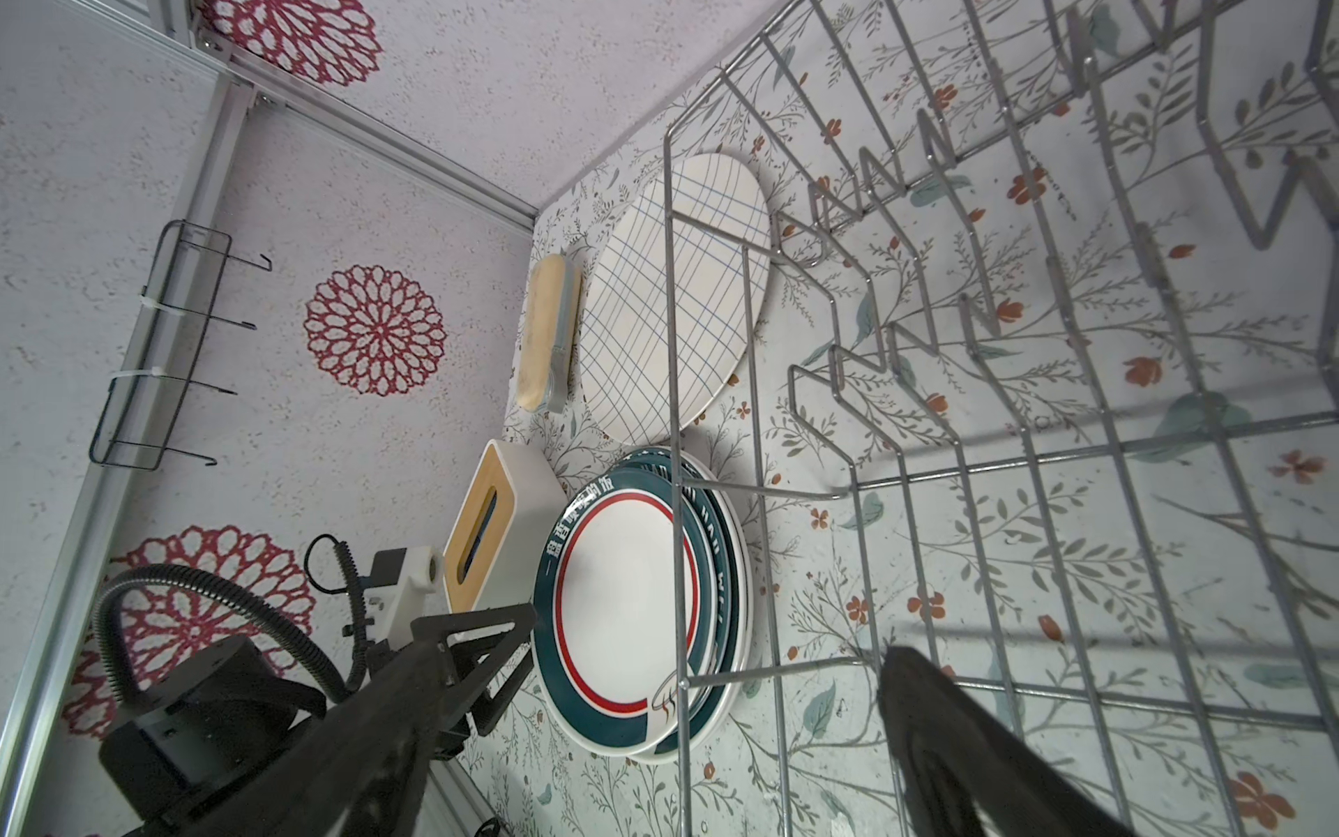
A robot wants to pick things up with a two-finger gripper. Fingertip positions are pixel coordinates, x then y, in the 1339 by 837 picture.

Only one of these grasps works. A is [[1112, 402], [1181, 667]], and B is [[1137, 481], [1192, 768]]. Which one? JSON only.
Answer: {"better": "A", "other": "finger_hits_object"}

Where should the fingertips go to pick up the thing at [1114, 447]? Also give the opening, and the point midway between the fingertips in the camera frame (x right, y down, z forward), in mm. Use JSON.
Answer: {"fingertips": [[1098, 527], [1190, 522]], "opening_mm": 25, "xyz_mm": [179, 41, 175]}

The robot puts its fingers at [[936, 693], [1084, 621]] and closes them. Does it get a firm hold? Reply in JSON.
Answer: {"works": true}

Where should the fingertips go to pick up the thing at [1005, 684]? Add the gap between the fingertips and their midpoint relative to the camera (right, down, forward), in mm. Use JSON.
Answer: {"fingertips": [[967, 626], [1103, 695]], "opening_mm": 46, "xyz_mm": [150, 97, 193]}

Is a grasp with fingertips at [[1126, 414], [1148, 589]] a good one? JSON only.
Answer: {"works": false, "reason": "misses"}

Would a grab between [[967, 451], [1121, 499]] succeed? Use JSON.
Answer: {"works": false, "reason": "blocked"}

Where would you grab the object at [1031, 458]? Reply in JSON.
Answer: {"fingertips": [[1011, 569], [1069, 407]]}

